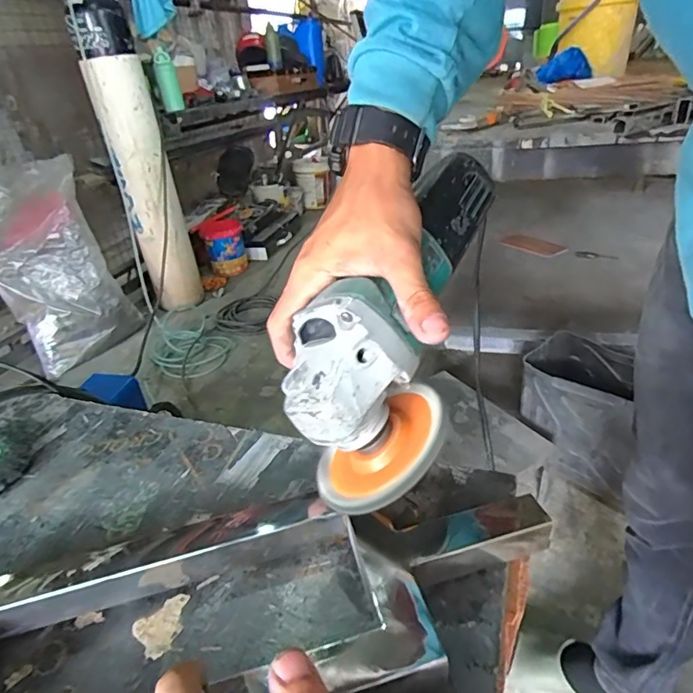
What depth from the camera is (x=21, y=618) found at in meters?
0.288

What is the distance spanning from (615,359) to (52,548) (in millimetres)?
1219

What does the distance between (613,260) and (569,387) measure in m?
1.674

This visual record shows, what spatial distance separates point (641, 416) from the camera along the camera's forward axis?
0.560m

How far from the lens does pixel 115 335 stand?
2.148 meters

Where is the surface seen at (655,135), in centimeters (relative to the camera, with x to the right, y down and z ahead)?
(64.4, -43.9, 104.4)

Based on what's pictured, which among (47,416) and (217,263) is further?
(217,263)

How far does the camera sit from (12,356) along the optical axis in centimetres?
202.7

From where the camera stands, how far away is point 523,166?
115.7 centimetres

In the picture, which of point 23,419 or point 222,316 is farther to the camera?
point 222,316

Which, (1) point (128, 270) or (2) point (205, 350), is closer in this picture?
(2) point (205, 350)

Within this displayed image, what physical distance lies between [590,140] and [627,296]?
1540 mm

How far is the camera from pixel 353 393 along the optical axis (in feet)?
0.938

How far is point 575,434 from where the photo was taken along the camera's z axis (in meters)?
1.150

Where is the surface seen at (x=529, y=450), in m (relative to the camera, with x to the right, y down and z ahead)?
(0.415, 0.235, 1.134)

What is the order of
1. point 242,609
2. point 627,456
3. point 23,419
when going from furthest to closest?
1. point 627,456
2. point 23,419
3. point 242,609

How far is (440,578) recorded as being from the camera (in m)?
0.294

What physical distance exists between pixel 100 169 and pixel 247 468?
209.8 centimetres

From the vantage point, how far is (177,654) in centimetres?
27.6

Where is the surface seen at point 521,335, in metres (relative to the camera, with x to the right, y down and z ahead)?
(0.484, -0.031, 1.389)

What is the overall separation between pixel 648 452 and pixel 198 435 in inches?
19.22

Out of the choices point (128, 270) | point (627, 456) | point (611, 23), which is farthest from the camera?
point (128, 270)

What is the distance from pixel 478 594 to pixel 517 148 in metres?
1.082
